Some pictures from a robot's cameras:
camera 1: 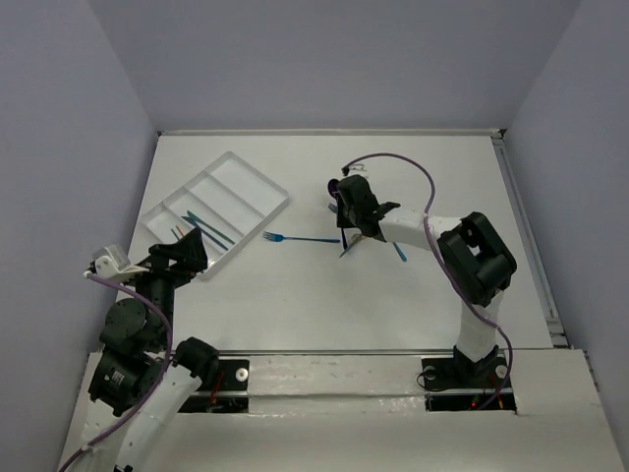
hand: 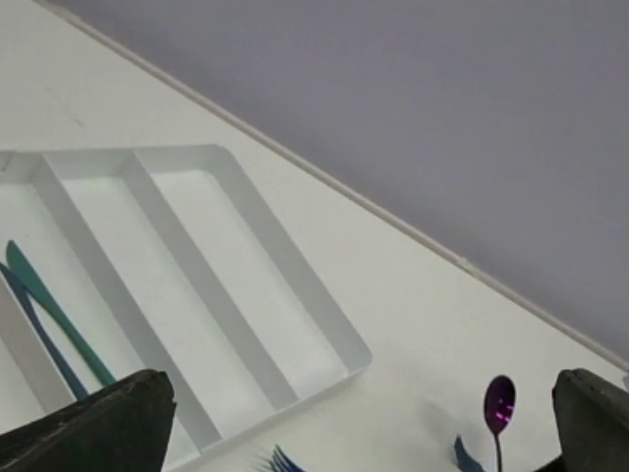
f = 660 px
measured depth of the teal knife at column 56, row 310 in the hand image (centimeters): 47.1
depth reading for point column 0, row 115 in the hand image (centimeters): 57.6
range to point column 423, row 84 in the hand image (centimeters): 73.0
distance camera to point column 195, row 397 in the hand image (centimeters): 45.8
